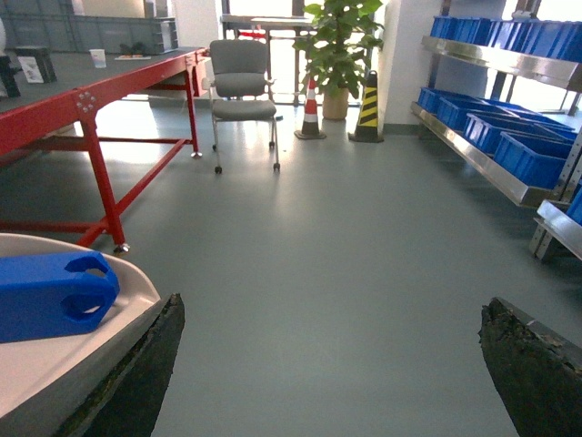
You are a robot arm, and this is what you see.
Query: Which direction and how far sideways to align the fingertips with the tray located at [55, 364]?
a. right by 17.2 cm
b. left by 17.2 cm
Result: b
Query: How far should the end effector advance along its axis to be level with the tray located at [55, 364]?
a. 13.9 cm
b. 8.2 cm
Result: b
Query: Which way in the onboard image, up or down, gets the tool pointing at the tray located at [55, 364]?
a. up
b. down
Result: b
